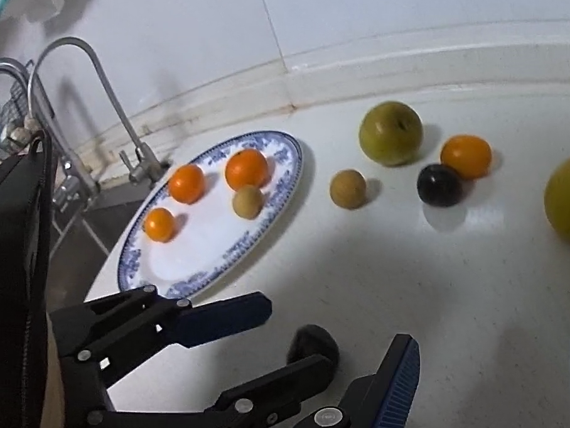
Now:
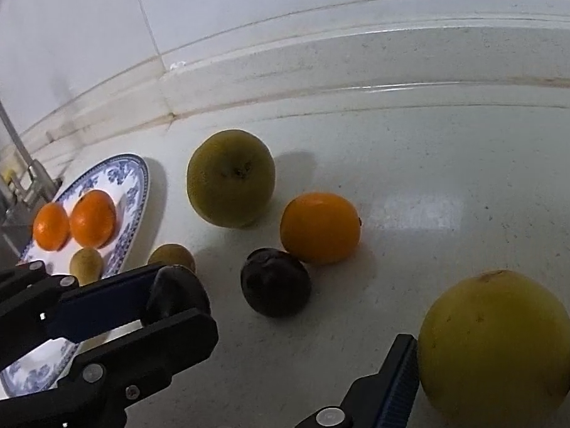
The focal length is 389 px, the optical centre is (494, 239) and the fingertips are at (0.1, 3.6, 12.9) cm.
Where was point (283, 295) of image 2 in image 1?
[445, 192]
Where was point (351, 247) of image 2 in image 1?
[485, 169]
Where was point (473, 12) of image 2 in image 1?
[540, 33]
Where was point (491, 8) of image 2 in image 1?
[552, 31]
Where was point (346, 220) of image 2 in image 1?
[484, 149]
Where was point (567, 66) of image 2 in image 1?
out of view
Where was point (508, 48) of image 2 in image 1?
[564, 58]
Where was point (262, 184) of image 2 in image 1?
[416, 136]
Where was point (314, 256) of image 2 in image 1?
[462, 171]
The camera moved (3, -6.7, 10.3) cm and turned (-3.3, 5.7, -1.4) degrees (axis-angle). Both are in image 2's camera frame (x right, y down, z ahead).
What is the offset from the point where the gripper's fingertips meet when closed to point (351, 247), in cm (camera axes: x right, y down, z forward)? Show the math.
Match in image 1: (485, 169)
Lens distortion: small
Corrected for the turn = (485, 169) rotated by (3.3, -5.7, 1.4) degrees = (448, 144)
Disparity in y = 144 - 247 = -103 px
Pixels from centre = 144 - 239 = -95 px
Depth = (focal length * move down - pixels from centre * move ahead) / disparity = (389 * (-6.7) - (-95) * 10.3) / (-103) = (-2606.3 - (-978.5)) / (-103) = -1627.8 / (-103) = 15.8 cm
Right of the camera ~ -6.1 cm
Down from the camera ~ 0.4 cm
From the fingertips = (right, down, depth) - fingertips = (-6.1, 0.4, 15.8) - (0.1, 3.6, 12.9) = (-6.2, -3.2, 2.9) cm
If I closed now, would that point be between the fingertips? no
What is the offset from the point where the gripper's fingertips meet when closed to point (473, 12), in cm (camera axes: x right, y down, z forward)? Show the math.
Match in image 1: (540, 33)
Lens distortion: too large to triangulate
Depth ~ 22.1 cm
Right of the camera ~ -1.4 cm
Down from the camera ~ -14.7 cm
From the fingertips = (right, down, depth) - fingertips = (-1.4, -14.7, 22.1) - (0.1, 3.6, 12.9) = (-1.5, -18.3, 9.2) cm
If I closed now, would that point be between the fingertips? no
